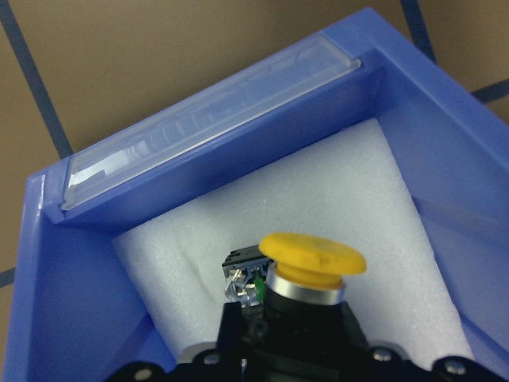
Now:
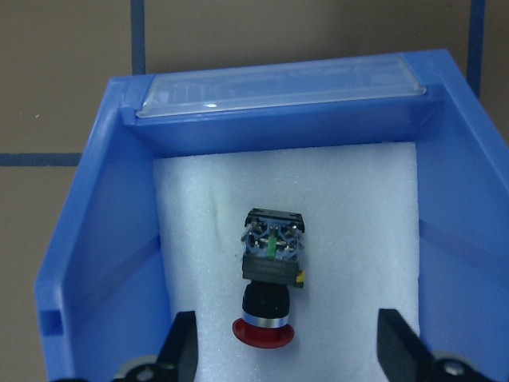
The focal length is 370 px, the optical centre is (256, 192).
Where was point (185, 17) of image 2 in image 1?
[90, 78]
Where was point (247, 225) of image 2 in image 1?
[228, 276]
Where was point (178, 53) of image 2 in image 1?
[97, 116]
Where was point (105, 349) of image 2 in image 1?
out of view
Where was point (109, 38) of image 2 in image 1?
[22, 129]
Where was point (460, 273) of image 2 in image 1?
[475, 249]
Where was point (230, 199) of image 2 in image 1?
[204, 250]
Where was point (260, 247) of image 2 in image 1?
[249, 294]
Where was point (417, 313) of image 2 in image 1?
[447, 294]
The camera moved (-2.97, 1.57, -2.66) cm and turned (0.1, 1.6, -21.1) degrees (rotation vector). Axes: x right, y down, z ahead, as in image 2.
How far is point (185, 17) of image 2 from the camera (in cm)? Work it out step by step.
In image 1: (90, 78)
Lens distortion: small
Corrected for the turn = (90, 78) rotated by (-0.1, -1.6, 21.1) degrees = (131, 23)
Disparity in x = 131 - 185 = -54 px
Pixels from centre = 131 - 256 = -125 px
Depth = (focal length * move right - pixels from centre * move ahead) / disparity = (370 * (-2.97) - (-125) * (-2.66)) / (-54) = (-1098.9 - 332.5) / (-54) = -1431.4 / (-54) = 26.5 cm
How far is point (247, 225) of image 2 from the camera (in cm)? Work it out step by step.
In image 1: (228, 276)
Lens distortion: small
Corrected for the turn = (228, 276) rotated by (-0.1, -1.6, 21.1) degrees = (189, 259)
Disparity in x = 189 - 247 = -58 px
Pixels from centre = 189 - 256 = -67 px
Depth = (focal length * move right - pixels from centre * move ahead) / disparity = (370 * (-2.97) - (-67) * (-2.66)) / (-58) = (-1098.9 - 178.22) / (-58) = -1277.12 / (-58) = 22.0 cm
